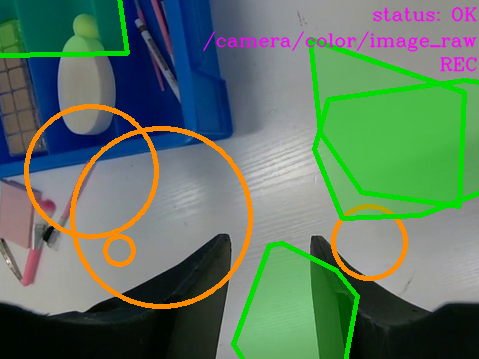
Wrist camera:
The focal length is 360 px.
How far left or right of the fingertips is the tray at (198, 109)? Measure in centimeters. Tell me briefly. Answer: Close to 6.3 cm to the left.
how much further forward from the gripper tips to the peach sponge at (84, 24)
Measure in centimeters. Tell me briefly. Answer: 25.3 cm more.
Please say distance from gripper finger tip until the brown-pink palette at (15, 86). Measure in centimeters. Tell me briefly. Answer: 36.2 cm from the fingertips.
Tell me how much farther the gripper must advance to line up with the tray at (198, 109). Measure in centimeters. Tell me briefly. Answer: 15.6 cm along the approach axis.
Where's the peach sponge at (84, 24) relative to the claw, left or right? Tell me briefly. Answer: left
